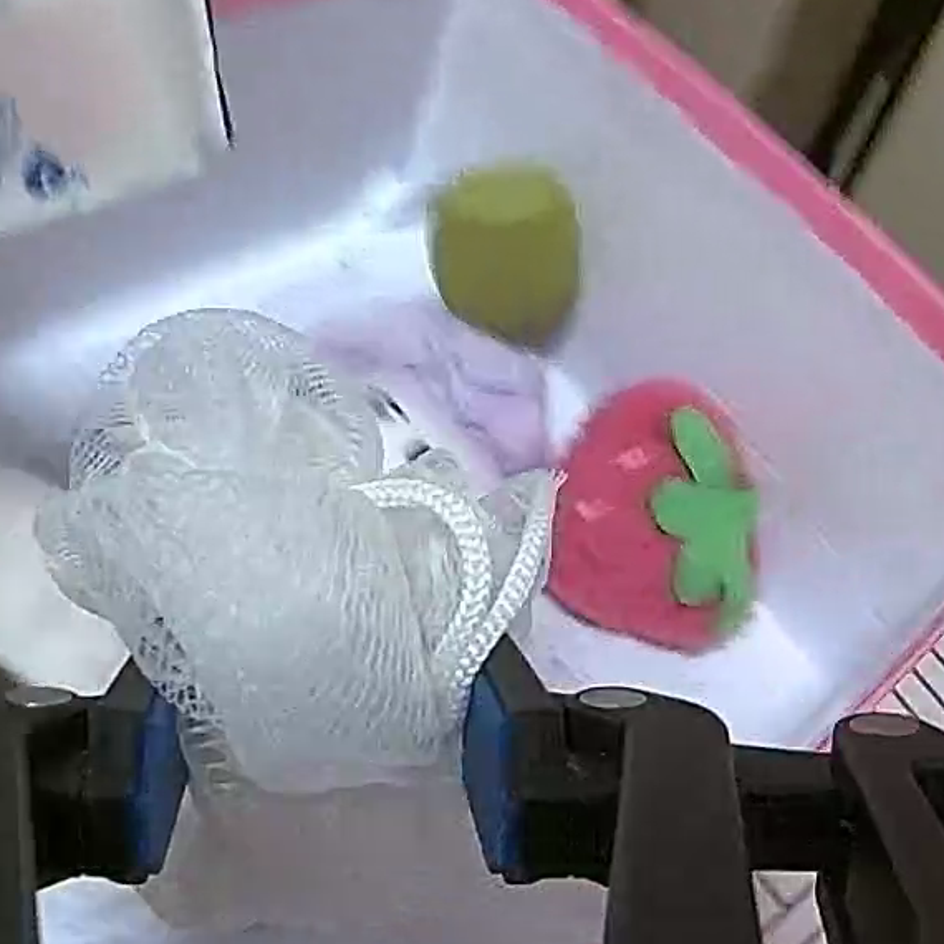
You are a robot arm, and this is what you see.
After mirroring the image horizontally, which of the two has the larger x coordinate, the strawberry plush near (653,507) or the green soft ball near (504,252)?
The green soft ball.
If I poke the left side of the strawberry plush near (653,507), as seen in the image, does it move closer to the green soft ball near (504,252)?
No.
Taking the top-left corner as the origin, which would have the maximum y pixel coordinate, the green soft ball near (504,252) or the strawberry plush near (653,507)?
The strawberry plush.
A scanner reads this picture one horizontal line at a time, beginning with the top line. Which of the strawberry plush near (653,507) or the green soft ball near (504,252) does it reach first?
The green soft ball.
